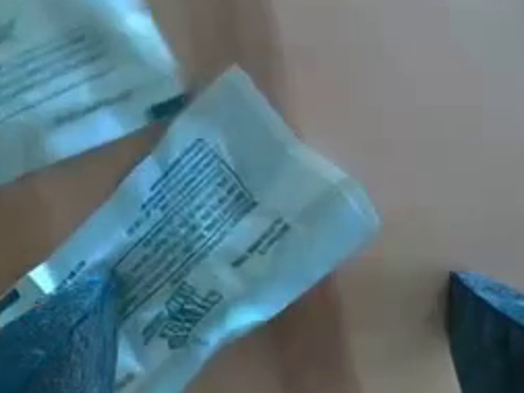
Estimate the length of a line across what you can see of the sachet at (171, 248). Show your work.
True size ~ 3.1 cm
Edge pixels: (116, 190), (249, 330)
Size in pixels = sqrt((249 - 116)**2 + (330 - 190)**2) = 193 px
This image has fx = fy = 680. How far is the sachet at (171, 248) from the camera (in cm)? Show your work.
Depth = focal length * true size / size in pixels = 680 * 3.1 / 193 = 10.9 cm
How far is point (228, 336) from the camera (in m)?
0.111
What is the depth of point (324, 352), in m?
0.113
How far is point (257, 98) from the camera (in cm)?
10.3
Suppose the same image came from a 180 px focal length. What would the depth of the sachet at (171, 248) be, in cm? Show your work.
Depth = focal length * true size / size in pixels = 180 * 3.1 / 193 = 2.9 cm
